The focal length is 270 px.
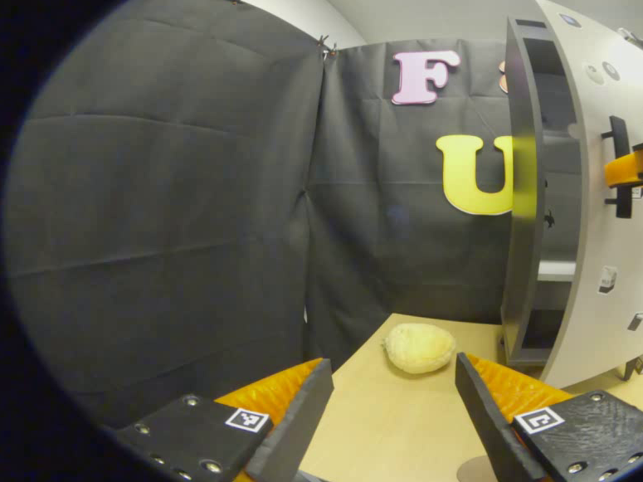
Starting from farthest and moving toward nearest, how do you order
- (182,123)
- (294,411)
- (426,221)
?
(426,221) → (182,123) → (294,411)

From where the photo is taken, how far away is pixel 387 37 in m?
1.55

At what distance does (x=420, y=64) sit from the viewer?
2.625 ft

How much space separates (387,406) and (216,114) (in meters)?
1.04

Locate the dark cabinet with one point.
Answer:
(524, 200)

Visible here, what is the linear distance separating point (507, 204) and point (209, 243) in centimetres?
95.0

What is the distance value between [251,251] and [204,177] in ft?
1.06

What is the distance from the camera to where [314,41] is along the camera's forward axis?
953 millimetres

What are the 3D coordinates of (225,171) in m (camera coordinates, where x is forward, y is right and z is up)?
(0.805, -0.326, 0.246)

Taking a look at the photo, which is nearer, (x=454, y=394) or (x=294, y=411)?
(x=294, y=411)

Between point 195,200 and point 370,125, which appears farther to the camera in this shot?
point 370,125

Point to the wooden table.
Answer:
(396,440)

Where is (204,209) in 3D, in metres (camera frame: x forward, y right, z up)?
(0.771, -0.372, 0.103)

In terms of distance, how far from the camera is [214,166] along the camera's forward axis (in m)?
0.77

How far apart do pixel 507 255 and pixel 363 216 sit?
1.757 ft

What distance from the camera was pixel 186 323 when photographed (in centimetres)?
73.0

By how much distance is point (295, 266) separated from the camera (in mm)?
1036

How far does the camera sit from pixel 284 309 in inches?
39.61

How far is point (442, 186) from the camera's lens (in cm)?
79.8
